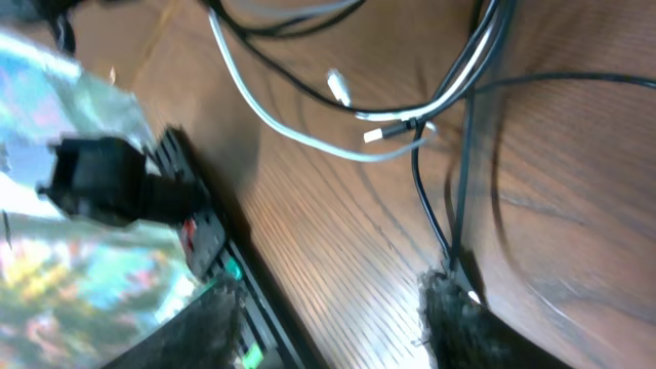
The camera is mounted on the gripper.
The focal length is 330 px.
Could you estimate how far the point at [66, 335] is from the camera?
Answer: From the viewpoint of this photo, the point at [66, 335] is 1135 mm away.
How far from the camera would you say the point at [286, 211] is?
Answer: The distance between the lens and the point at [286, 211] is 352 mm.
in the picture how much farther away the point at [383, 145] is than the point at [605, 242]
Answer: The distance from the camera to the point at [383, 145] exceeds that to the point at [605, 242] by 112 mm.
the point at [147, 190] further from lens than the point at [150, 295]
Answer: no
